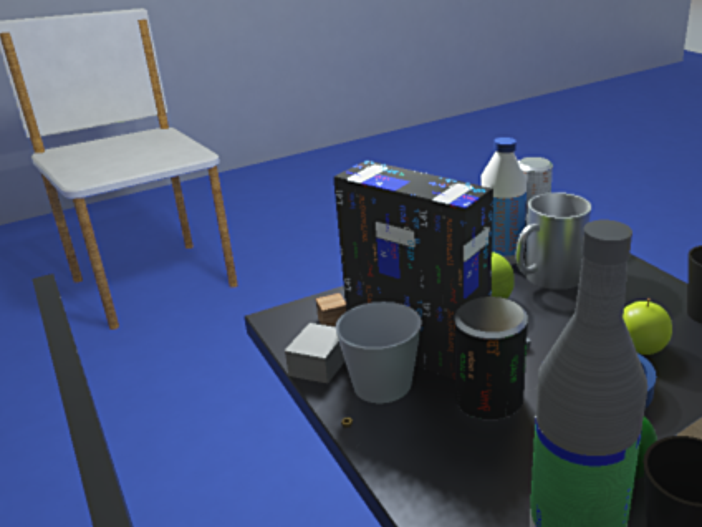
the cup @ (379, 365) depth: 71.2 centimeters
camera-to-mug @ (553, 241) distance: 88.4 centimeters
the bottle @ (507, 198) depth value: 93.8 centimeters
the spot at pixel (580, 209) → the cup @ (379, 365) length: 40.1 centimeters
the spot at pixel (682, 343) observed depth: 78.0 centimeters
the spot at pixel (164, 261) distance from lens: 266.7 centimeters
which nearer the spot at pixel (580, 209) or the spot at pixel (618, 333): the spot at pixel (618, 333)
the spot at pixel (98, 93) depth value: 238.8 centimeters
